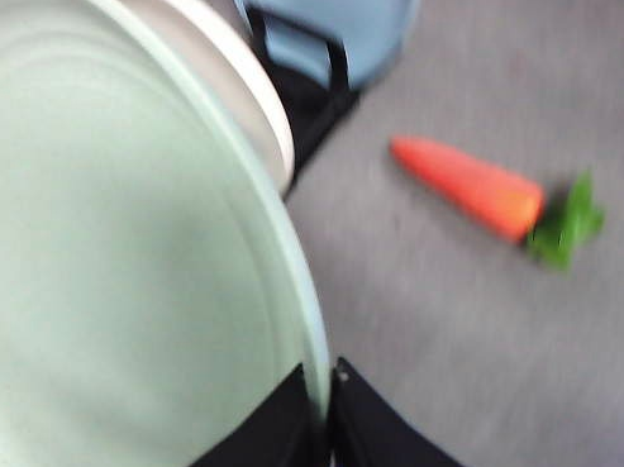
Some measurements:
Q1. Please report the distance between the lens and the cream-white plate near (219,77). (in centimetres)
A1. 42.2

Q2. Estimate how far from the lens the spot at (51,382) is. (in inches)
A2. 8.0

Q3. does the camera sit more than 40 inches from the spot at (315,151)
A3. No

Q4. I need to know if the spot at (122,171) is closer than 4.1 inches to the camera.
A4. No

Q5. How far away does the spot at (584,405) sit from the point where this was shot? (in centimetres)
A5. 38.8

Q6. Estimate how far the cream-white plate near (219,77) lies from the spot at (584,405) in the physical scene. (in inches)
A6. 13.5

